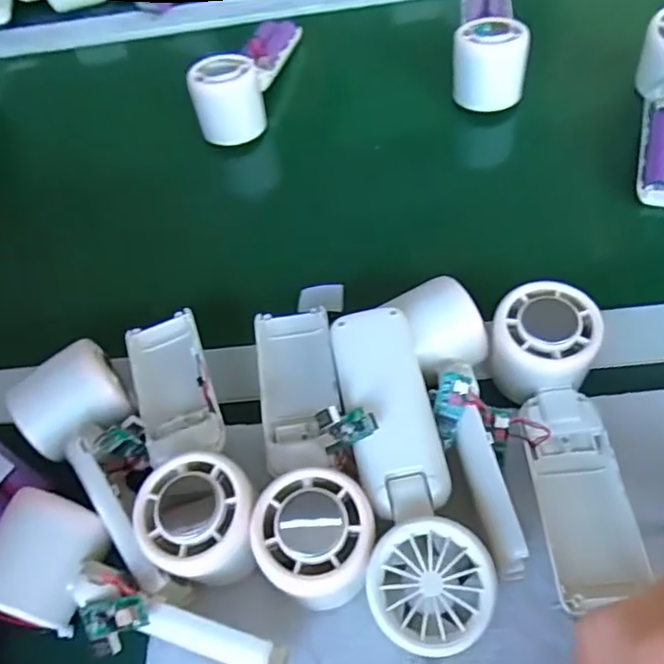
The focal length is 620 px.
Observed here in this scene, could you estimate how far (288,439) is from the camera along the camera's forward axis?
337 millimetres

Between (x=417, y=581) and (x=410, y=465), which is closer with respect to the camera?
(x=417, y=581)

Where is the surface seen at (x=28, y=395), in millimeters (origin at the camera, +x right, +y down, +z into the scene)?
(-172, 36, 349)

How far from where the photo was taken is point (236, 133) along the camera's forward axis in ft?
1.710

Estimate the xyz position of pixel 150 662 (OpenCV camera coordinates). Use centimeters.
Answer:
(-9.0, 16.4, 30.6)

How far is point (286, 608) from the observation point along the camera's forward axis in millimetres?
318

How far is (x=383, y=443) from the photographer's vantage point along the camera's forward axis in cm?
30.0

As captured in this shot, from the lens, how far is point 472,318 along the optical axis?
346mm

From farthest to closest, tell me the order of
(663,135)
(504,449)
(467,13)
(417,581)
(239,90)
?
(467,13) > (239,90) > (663,135) > (504,449) > (417,581)

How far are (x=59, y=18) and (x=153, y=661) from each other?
66.5 centimetres

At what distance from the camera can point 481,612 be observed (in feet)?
0.832

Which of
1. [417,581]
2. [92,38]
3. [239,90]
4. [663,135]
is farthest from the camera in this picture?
[92,38]

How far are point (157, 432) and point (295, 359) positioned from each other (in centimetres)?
9.0

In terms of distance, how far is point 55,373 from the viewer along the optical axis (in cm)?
35.2

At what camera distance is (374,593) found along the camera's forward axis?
0.857 ft

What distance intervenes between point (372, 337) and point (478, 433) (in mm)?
71

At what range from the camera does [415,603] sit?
26.0 cm

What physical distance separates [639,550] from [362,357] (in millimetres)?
160

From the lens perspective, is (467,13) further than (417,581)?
Yes

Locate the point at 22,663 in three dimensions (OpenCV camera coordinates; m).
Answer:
(-0.163, 0.174, 0.325)

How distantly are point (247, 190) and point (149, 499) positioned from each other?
348 millimetres

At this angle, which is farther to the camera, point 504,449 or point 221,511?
point 504,449

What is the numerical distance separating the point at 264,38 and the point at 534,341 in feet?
1.303
